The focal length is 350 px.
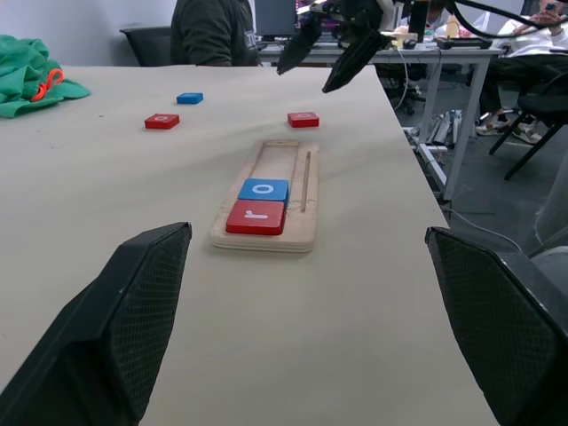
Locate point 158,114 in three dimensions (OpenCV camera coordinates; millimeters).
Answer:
(-147, -118, 409)

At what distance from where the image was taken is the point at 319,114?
43.0 centimetres

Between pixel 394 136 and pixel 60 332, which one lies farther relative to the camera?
pixel 394 136

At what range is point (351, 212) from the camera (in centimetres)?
22.8

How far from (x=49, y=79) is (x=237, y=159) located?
390 mm

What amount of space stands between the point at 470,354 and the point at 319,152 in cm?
25.7

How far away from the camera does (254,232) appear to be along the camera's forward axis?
0.193 metres

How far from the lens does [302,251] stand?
189 mm

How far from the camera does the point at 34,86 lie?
483mm

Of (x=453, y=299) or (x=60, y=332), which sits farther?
(x=453, y=299)

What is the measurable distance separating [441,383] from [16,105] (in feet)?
1.777

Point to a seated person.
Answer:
(216, 31)

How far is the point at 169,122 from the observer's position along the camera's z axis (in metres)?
0.384

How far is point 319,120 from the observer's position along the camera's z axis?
40.6 centimetres

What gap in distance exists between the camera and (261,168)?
27.9 cm

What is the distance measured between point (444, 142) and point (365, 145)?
205.1 cm

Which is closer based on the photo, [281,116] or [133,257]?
[133,257]

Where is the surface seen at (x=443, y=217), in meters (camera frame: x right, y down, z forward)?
(0.102, 0.002, 0.222)
